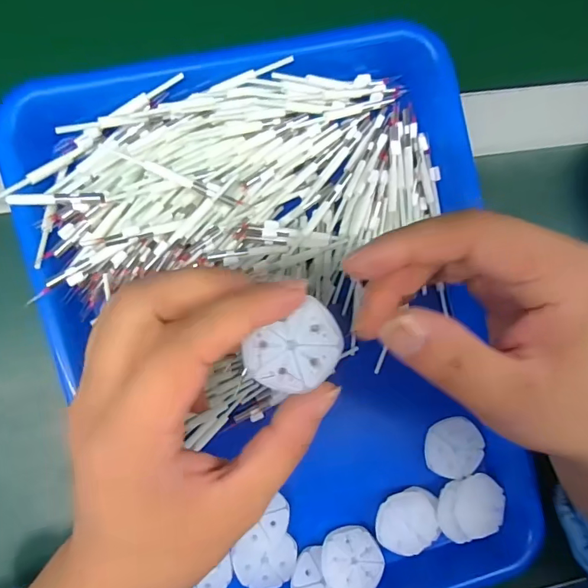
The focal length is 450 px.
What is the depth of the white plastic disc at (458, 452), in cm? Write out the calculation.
Opposite edges: (454, 417), (454, 480)
True size ≈ 4.0 cm
Apparent size = 480 - 417 = 63 px
Distance = focal length * true size / apparent size = 450 * 4.0 / 63 = 28.6 cm
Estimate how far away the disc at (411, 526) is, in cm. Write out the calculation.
Opposite edges: (410, 487), (410, 557)
True size ≈ 4.3 cm
Apparent size = 557 - 487 = 70 px
Distance = focal length * true size / apparent size = 450 * 4.3 / 70 = 27.6 cm
